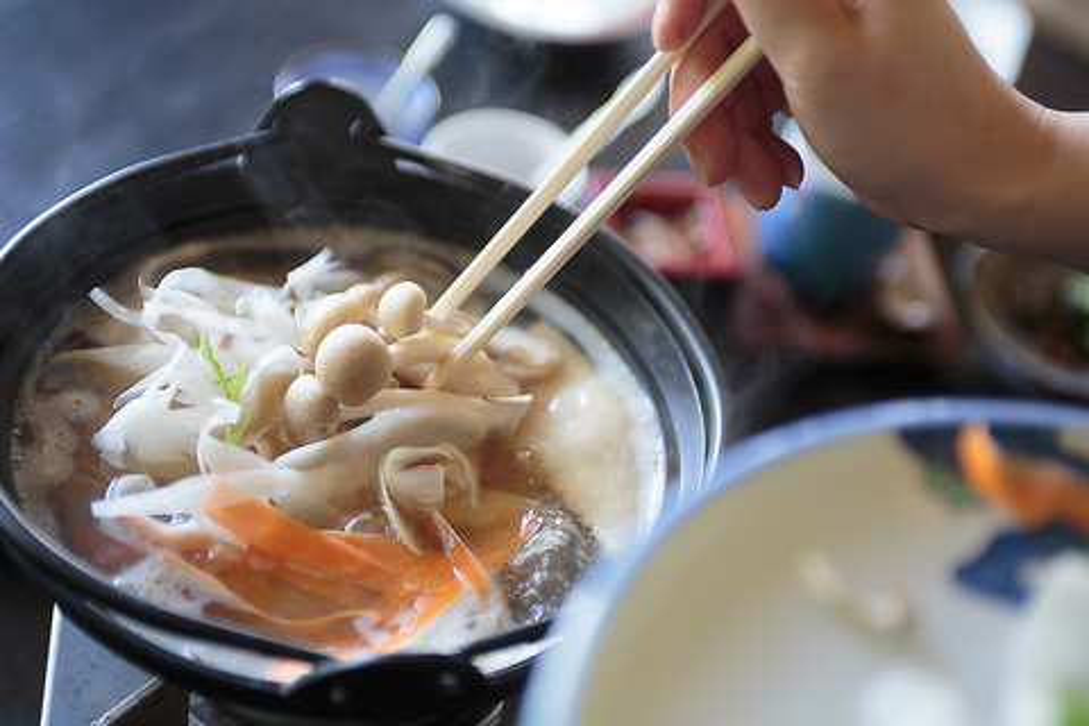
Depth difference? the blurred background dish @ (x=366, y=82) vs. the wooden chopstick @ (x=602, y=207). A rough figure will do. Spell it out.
Two hundred eighty-four millimetres
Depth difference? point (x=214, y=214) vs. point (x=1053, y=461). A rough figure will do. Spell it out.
Two hundred seven millimetres
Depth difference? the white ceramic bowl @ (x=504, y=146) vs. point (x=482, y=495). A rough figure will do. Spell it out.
Two hundred forty-seven millimetres
